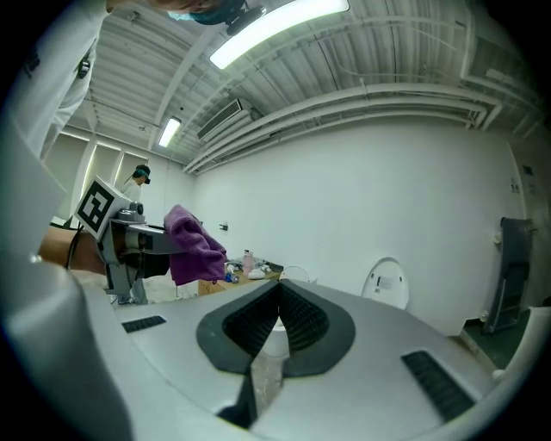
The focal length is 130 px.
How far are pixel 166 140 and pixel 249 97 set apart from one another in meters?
2.117

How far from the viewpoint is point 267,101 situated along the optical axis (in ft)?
5.158

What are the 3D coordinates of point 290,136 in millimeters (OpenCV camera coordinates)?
(185, -1189, 1742)

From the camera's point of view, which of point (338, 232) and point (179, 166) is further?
point (179, 166)

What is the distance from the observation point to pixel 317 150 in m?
1.583

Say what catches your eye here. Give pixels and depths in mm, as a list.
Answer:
- cloth (194, 242): 165 mm

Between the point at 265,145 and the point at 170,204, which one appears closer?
the point at 265,145

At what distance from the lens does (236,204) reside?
240.1 cm

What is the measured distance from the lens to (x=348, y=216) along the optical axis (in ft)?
4.145

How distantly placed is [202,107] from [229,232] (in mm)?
2175

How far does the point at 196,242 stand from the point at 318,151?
1.791 metres

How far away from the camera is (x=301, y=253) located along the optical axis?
1494mm

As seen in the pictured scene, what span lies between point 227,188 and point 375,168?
2.649 m

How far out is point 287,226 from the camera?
1662mm

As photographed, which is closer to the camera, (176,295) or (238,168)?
(176,295)

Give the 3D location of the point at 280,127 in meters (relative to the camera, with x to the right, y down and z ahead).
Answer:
(0.030, -1.247, 1.616)

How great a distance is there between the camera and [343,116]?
1.288 meters

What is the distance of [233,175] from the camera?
2.635m
